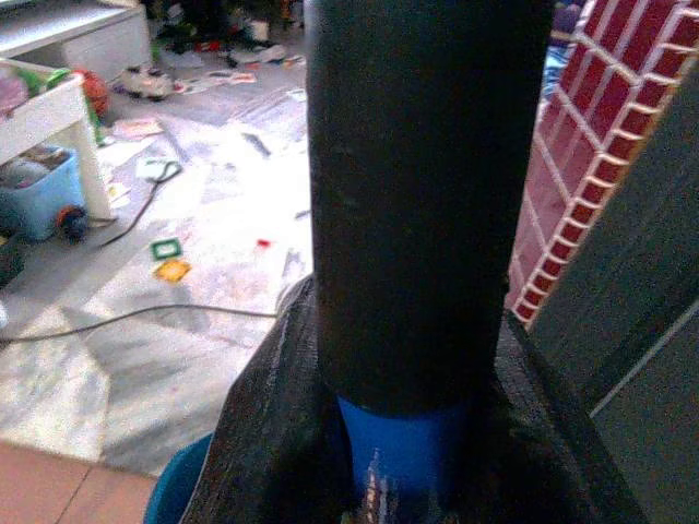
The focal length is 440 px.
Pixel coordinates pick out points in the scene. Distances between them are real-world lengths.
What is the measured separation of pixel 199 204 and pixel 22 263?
465 millimetres

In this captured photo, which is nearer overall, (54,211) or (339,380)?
(339,380)

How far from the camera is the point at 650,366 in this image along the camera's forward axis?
418 millimetres

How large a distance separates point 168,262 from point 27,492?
21.91 inches

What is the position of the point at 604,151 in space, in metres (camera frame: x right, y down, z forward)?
(0.196, -0.080, 0.339)

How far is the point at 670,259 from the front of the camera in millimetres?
349

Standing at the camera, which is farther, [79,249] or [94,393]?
[79,249]

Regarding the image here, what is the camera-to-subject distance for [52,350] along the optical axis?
907 millimetres

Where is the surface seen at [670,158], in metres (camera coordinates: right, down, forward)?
(0.221, -0.066, 0.305)

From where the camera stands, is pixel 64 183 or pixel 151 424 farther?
pixel 64 183

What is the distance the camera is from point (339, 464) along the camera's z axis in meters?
0.061

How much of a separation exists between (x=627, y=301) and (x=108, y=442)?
2.761 ft

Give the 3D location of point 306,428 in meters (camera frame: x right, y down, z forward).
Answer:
(-0.006, 0.022, 0.057)

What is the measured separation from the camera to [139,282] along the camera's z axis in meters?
1.073

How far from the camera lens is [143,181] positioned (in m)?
1.387

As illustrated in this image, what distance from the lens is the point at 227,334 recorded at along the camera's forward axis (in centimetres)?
98.9

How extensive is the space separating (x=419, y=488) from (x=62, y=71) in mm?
1244

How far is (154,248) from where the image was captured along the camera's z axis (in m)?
1.169

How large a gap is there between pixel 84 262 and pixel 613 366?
1135 millimetres

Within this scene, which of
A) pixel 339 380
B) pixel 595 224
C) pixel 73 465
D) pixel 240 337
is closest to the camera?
pixel 339 380

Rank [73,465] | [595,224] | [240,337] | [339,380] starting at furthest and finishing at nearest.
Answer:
[240,337] > [73,465] > [595,224] > [339,380]

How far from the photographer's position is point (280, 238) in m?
1.261

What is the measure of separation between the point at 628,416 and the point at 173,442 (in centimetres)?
72.4
